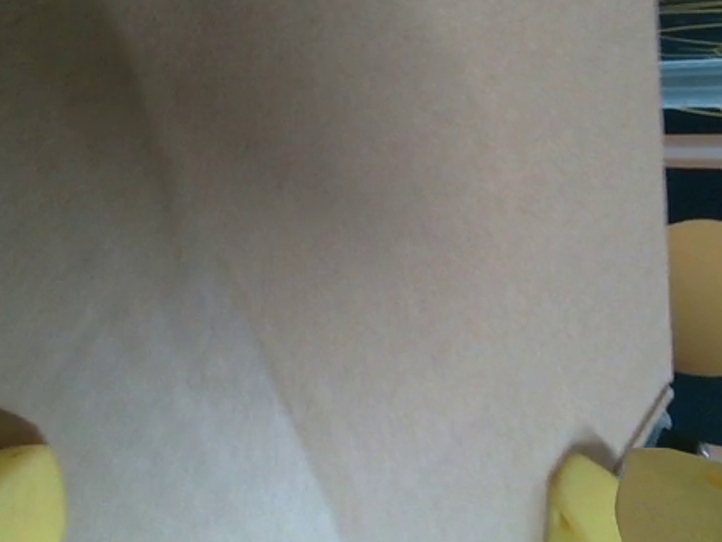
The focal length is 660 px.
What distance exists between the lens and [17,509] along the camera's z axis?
81 millimetres

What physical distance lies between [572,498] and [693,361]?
1.980 ft

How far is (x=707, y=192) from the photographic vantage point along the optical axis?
0.76 m

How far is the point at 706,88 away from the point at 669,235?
0.18 m

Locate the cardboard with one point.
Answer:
(334, 204)

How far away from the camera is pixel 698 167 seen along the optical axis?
77.2 cm

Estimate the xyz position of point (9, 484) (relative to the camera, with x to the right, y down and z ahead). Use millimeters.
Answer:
(-43, 26, 79)

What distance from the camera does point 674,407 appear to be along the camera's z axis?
0.72 meters

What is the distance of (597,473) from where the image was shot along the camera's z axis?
206mm

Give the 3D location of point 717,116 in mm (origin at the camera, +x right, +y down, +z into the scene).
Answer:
(420, -182, 776)

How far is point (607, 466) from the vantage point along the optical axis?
23.6 cm

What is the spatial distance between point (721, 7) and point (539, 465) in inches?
25.68

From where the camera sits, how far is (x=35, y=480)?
0.277 feet

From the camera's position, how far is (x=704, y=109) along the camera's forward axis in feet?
2.56
